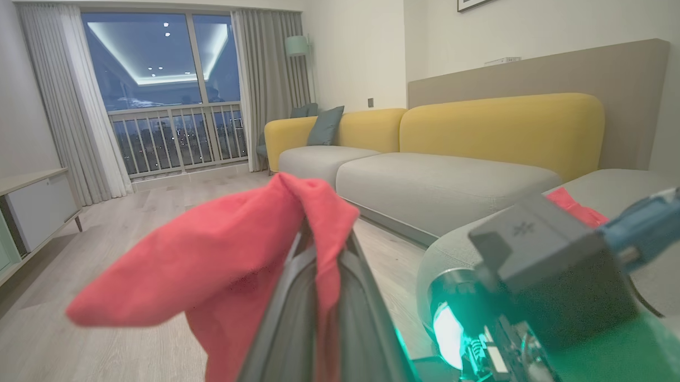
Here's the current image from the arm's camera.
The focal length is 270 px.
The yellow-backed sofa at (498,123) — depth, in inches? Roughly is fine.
I'd estimate 59in.
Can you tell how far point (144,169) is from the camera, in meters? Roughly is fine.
It's 3.43m away.
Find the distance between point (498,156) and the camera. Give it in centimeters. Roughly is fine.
Around 153cm.
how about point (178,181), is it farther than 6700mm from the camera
no
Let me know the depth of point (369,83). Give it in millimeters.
Depth: 3072mm.
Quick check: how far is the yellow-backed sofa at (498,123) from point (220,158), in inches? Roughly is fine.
146in
